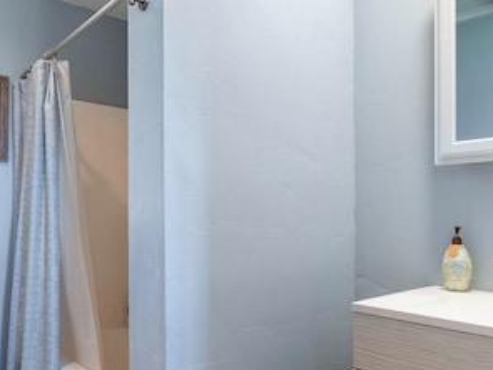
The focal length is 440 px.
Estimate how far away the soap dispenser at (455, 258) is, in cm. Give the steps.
Endpoints: (457, 226), (457, 291)
Actual size: about 18.5 cm
Size in pixels = 291 - 226 = 65 px
Depth = focal length * actual size / size in pixels = 440 * 18.5 / 65 = 125.2 cm
